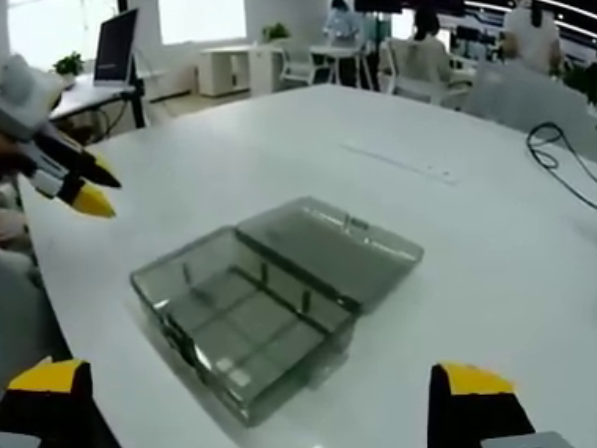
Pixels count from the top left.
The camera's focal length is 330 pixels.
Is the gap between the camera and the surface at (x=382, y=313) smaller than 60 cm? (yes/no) yes
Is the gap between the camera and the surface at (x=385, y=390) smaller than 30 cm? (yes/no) yes
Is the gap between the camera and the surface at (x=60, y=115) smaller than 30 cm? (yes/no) no
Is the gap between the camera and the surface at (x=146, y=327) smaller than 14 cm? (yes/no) no
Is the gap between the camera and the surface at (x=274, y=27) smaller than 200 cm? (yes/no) no
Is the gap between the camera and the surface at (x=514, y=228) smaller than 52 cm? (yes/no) yes
